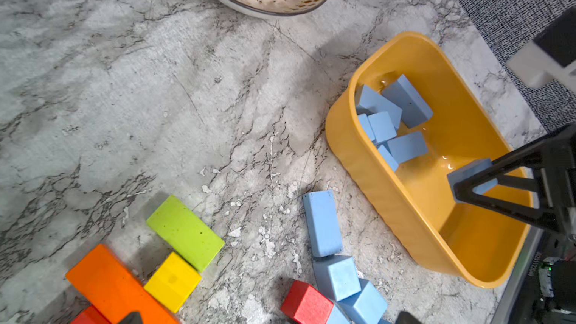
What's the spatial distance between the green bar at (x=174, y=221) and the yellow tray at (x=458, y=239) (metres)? 0.324 m
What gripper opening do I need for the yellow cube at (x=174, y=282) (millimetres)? 28 mm
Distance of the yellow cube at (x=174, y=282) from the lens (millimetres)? 181 mm
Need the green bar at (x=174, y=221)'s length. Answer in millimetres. 57 mm
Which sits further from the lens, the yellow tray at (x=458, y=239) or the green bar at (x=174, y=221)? The yellow tray
